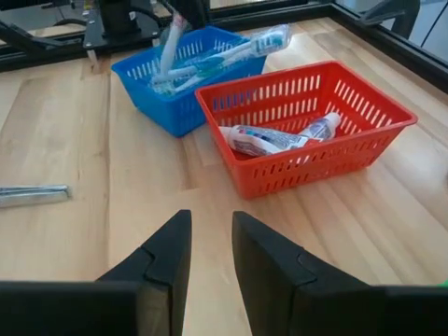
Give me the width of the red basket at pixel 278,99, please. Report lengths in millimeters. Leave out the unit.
153
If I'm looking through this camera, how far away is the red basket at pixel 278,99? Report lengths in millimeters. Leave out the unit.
314
